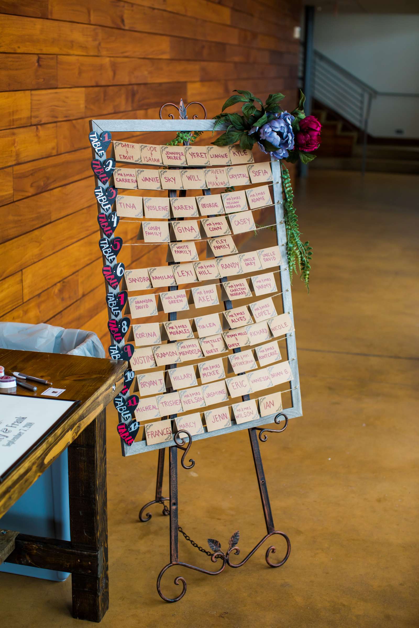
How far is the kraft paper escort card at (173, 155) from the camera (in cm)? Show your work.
Edges: (161, 155), (185, 155)
Real size ≈ 6.5 cm
Size in pixels = 185 − 161 = 24 px
Focal length ≈ 610 px
Depth = focal length × real size / size in pixels = 610 × 6.5 / 24 = 165.2 cm
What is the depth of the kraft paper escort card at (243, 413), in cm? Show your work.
Edges: (233, 414), (257, 408)
Real size ≈ 7.2 cm
Size in pixels = √((257 − 233)² + (414 − 408)²) = 25 px
Depth = focal length × real size / size in pixels = 610 × 7.2 / 25 = 175.7 cm
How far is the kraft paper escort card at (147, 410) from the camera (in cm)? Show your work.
Edges: (134, 413), (158, 407)
Real size ≈ 7.0 cm
Size in pixels = √((158 − 134)² + (413 − 407)²) = 25 px
Depth = focal length × real size / size in pixels = 610 × 7.0 / 25 = 170.8 cm
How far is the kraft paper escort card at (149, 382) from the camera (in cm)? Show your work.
Edges: (138, 385), (164, 380)
Real size ≈ 7.6 cm
Size in pixels = √((164 − 138)² + (385 − 380)²) = 26 px
Depth = focal length × real size / size in pixels = 610 × 7.6 / 26 = 178.3 cm
